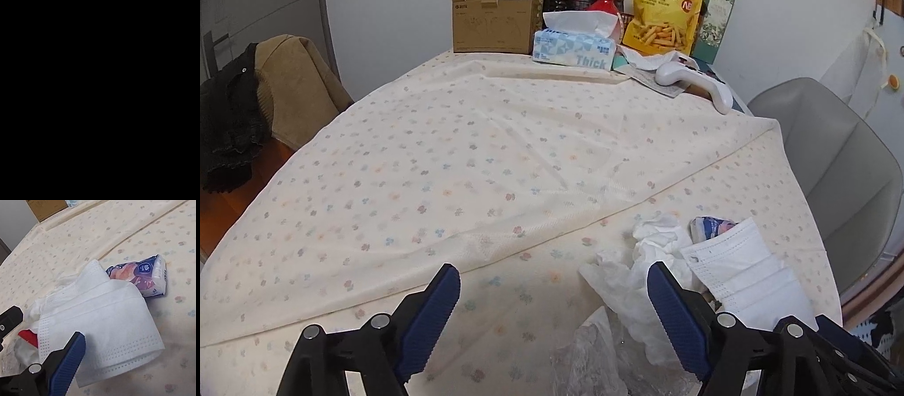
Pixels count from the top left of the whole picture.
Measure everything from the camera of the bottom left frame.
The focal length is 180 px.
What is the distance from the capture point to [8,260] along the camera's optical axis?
0.505 m

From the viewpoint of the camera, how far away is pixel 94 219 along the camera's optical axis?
35.9cm

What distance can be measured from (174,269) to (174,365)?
108 millimetres

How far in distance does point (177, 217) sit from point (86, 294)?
0.200m

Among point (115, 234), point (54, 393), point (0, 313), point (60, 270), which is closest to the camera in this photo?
point (54, 393)

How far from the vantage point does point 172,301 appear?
16.3cm

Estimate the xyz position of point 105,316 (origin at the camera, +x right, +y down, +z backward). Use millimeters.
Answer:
(5, 13, -126)

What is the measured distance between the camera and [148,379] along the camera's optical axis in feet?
0.439

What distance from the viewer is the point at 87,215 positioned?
400 millimetres

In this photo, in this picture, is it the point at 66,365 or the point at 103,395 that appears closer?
the point at 66,365

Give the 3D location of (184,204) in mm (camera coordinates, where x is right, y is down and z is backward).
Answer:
(142, -161, -249)

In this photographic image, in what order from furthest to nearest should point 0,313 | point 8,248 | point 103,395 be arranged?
point 8,248, point 0,313, point 103,395

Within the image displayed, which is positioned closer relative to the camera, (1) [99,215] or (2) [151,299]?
(2) [151,299]

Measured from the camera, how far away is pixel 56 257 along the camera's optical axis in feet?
1.113

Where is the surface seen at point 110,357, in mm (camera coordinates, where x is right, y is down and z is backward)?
(7, 38, -109)

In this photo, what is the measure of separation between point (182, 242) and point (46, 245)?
312mm

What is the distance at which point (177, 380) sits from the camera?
0.397 feet

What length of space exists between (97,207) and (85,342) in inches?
15.03

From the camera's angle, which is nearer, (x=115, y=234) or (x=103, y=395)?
(x=103, y=395)

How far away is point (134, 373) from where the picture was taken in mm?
143

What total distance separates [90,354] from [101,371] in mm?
14

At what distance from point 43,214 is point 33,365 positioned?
61.4 centimetres

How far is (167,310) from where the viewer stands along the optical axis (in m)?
0.161
